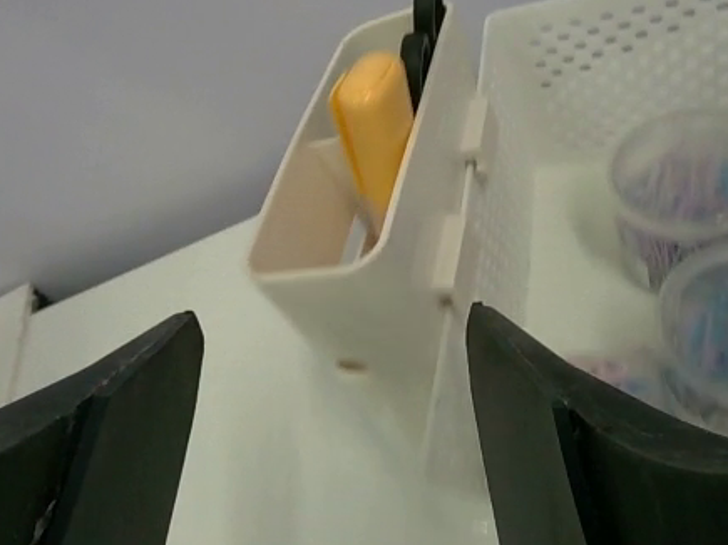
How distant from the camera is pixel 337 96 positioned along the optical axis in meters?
0.18

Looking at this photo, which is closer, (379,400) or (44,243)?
(379,400)

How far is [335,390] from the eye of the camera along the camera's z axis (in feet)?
1.05

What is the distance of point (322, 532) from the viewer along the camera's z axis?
284mm

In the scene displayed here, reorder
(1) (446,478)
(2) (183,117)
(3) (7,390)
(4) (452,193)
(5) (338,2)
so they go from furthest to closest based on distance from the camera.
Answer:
(3) (7,390), (2) (183,117), (5) (338,2), (4) (452,193), (1) (446,478)

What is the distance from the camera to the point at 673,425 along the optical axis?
0.275ft

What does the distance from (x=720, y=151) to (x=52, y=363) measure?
382 mm

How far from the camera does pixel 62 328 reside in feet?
1.40

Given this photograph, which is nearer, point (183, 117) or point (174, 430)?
point (174, 430)

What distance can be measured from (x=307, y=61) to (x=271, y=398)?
18.2cm

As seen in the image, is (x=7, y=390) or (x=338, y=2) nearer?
(x=338, y=2)

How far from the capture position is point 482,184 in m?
0.23

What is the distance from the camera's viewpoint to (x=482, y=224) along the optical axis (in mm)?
226

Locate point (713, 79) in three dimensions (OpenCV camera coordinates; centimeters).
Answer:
(14.9, -8.2, 27.7)

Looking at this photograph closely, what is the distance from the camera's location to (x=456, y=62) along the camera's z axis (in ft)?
0.73

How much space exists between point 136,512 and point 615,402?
75 mm

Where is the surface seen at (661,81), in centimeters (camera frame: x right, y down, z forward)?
(12.9, -8.3, 28.3)

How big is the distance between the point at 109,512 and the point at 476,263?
144mm

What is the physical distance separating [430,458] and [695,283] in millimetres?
119

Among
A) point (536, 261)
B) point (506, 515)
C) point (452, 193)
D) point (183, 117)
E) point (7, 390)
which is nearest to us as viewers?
point (506, 515)

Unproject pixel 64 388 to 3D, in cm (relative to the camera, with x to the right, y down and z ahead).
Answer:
(-4.5, 1.7, 9.9)

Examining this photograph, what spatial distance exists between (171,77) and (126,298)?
0.486ft

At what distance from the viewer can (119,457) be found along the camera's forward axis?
0.325 ft
